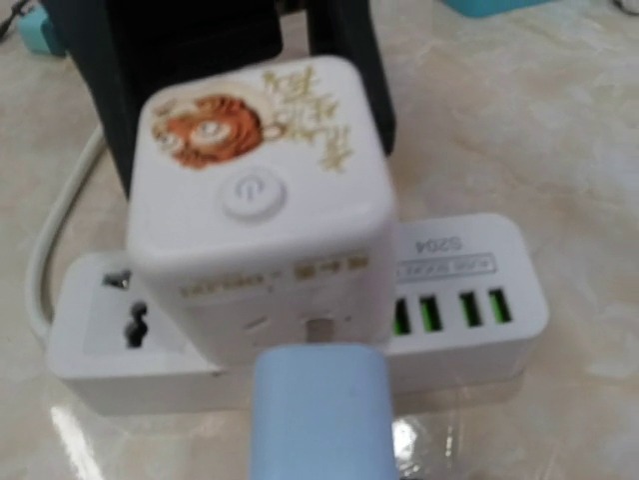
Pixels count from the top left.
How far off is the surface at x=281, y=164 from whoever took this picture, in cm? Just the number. 10
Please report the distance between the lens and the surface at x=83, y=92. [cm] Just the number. 29
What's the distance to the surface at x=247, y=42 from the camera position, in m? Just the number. 0.18
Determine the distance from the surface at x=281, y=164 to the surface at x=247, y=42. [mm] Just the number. 103
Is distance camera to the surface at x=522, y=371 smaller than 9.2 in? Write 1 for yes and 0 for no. 1
